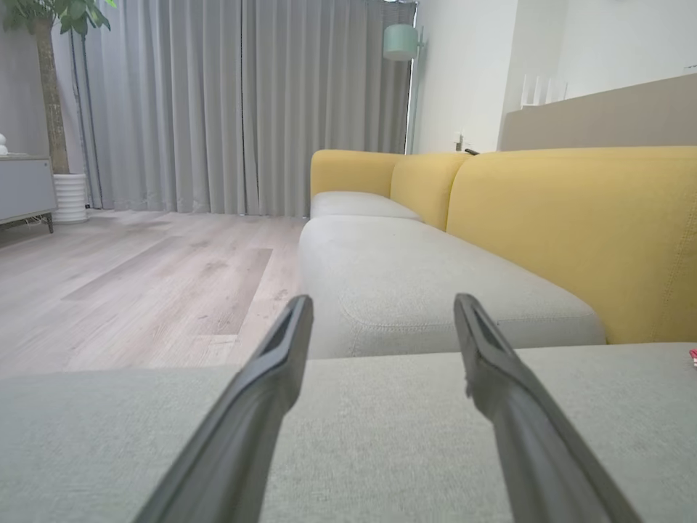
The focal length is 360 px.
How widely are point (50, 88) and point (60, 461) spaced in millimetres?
3254

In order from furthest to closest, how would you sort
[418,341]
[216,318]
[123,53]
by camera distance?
[123,53], [216,318], [418,341]

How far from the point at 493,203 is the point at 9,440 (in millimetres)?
1269

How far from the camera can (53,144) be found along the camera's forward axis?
8.707ft

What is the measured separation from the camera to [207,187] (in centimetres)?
349.8

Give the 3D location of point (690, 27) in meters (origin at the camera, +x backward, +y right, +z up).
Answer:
(-1.042, 1.120, 0.776)

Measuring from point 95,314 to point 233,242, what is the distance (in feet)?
3.860

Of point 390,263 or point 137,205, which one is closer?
point 390,263

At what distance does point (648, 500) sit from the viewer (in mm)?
203

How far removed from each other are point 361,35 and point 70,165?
2.779m

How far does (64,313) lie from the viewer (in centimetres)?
131.1

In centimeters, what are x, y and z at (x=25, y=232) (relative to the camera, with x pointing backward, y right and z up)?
(-240.7, -208.5, 18.4)

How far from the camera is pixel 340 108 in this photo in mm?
3445

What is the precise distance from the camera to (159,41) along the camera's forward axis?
316.0 cm

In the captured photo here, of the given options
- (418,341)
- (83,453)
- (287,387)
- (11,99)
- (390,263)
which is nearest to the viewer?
(287,387)

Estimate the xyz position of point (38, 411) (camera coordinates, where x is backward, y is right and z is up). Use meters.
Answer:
(-0.308, -0.264, -0.128)

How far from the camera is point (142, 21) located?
3.109m

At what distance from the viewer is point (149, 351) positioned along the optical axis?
1096 mm

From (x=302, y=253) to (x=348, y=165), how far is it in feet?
5.368

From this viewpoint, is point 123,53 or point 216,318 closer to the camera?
point 216,318

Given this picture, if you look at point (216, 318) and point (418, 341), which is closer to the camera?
point (418, 341)

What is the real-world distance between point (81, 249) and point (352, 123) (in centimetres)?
242.9

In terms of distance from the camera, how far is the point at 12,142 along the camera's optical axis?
2482mm
